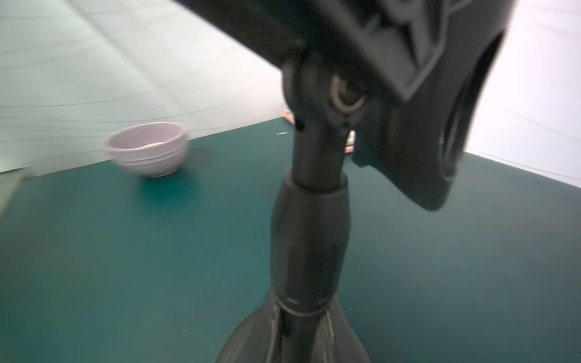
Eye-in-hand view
whats the distance gripper tips -> the lilac bowl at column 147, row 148
Give it in centimeters. -> 33.2 centimetres
